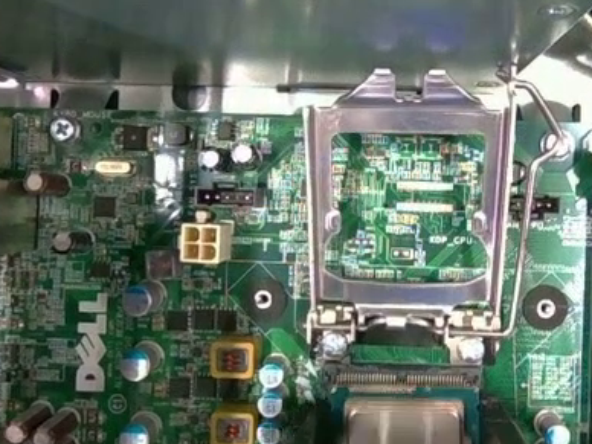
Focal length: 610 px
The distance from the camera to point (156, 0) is 3.9 in.
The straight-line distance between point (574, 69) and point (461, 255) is 2.5 in.
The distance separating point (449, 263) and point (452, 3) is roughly 3.3 in.
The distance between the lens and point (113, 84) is 7.0 in.
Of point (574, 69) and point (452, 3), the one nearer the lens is point (452, 3).
